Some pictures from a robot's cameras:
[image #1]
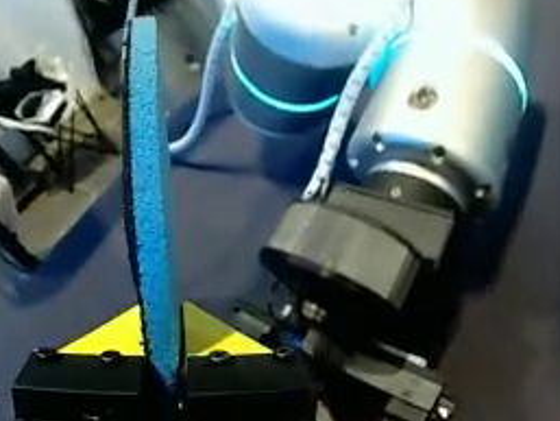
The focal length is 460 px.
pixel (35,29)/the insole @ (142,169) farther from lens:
pixel (35,29)
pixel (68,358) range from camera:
3 inches
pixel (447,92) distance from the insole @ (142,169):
7 inches
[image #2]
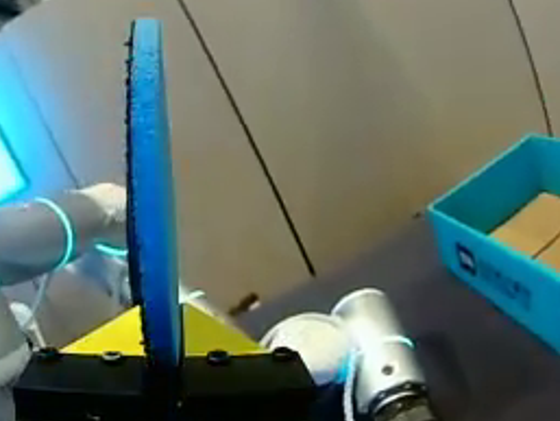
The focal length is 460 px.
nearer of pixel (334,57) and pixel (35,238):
pixel (35,238)
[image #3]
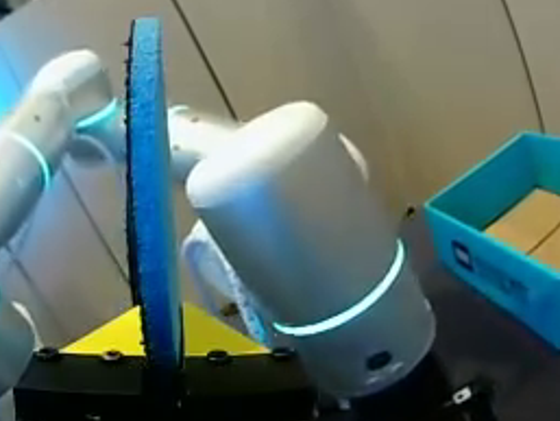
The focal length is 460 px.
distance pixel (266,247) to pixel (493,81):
86 inches
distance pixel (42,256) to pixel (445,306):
75 inches
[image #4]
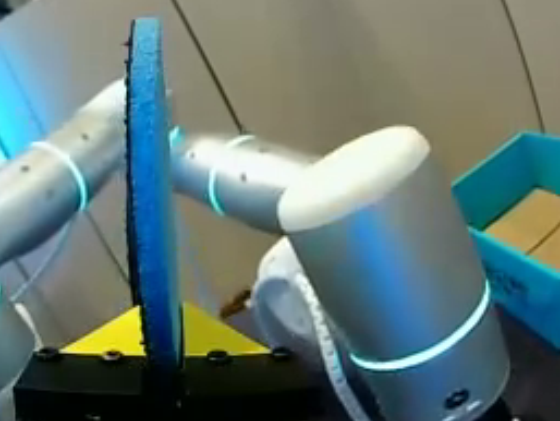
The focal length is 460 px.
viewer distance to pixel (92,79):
71 inches
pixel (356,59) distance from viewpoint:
79 inches
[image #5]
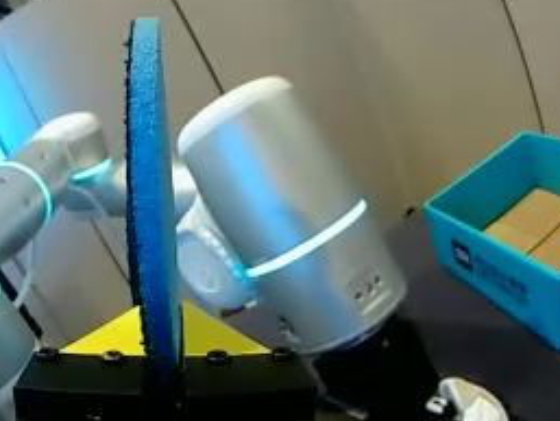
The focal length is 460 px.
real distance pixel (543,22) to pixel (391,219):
49 inches
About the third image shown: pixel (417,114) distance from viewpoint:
83 inches
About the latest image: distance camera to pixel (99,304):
85 inches
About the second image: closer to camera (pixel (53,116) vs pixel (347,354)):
pixel (347,354)
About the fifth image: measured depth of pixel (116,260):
83 inches
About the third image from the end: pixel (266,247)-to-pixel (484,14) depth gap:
65 inches
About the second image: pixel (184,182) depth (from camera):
78 inches
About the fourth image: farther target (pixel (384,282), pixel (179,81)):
pixel (179,81)
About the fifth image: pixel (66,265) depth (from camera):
82 inches
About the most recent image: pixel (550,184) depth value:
34 inches
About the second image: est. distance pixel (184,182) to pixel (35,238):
61 inches
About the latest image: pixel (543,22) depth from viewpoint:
72 inches
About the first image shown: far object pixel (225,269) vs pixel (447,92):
pixel (225,269)
